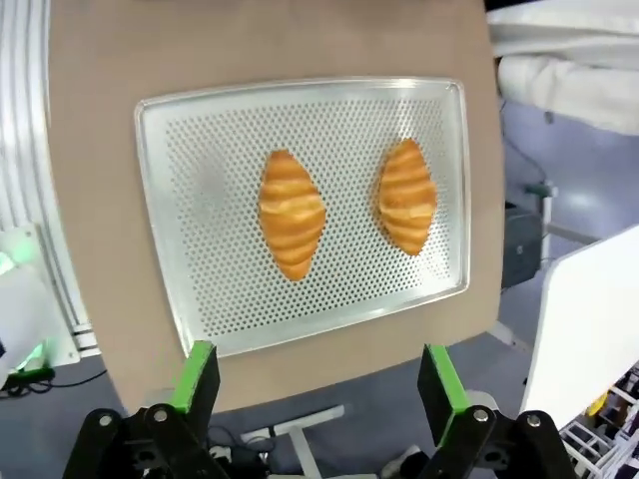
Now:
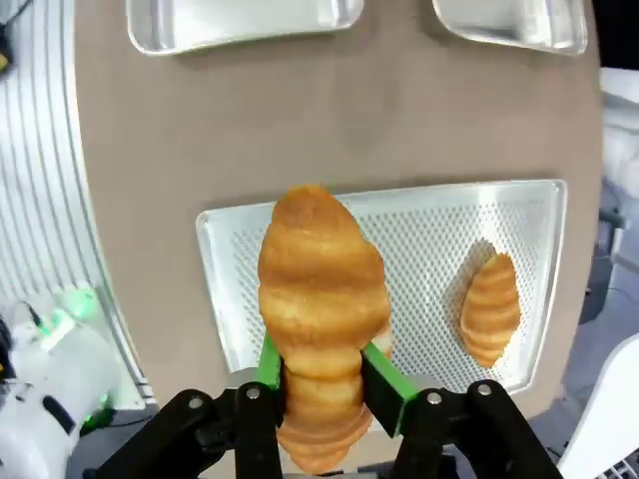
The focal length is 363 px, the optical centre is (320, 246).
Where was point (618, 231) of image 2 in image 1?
[547, 200]
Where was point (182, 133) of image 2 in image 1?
[129, 43]
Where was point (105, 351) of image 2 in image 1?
[42, 294]
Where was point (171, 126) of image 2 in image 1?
[120, 38]
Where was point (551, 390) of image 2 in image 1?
[491, 302]
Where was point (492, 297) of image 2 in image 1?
[404, 174]
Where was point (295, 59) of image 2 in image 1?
out of view
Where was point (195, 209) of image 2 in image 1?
[134, 103]
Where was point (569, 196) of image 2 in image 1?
[466, 98]
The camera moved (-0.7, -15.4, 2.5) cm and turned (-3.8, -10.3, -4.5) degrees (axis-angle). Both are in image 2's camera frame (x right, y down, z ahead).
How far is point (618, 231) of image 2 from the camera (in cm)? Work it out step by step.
Match in image 1: (547, 200)
Lens distortion: too large to triangulate
Estimated depth ≈ 139.3 cm
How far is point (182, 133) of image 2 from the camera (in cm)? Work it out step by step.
Match in image 1: (129, 43)
Lens distortion: too large to triangulate
Estimated depth ≈ 30.2 cm
